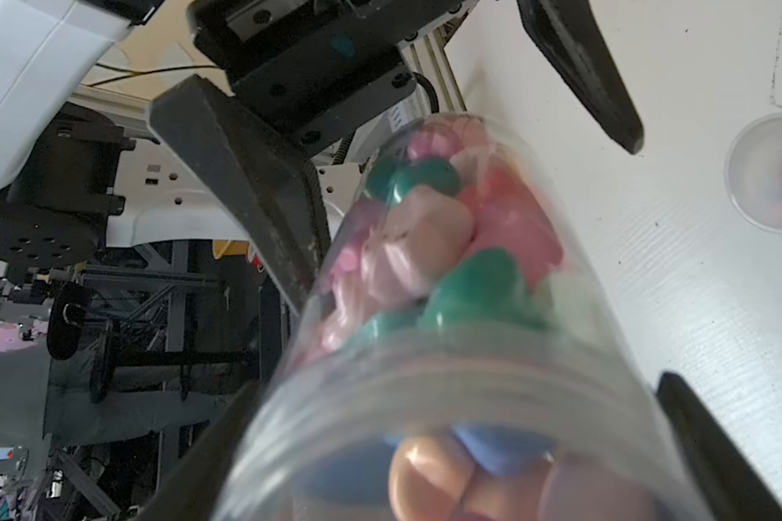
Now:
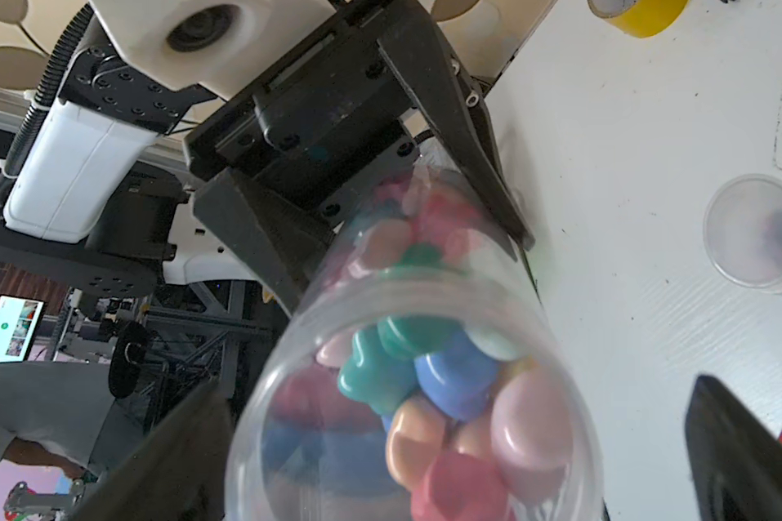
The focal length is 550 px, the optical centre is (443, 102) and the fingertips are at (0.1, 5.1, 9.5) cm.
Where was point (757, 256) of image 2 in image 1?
[776, 198]
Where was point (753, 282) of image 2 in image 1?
[779, 227]
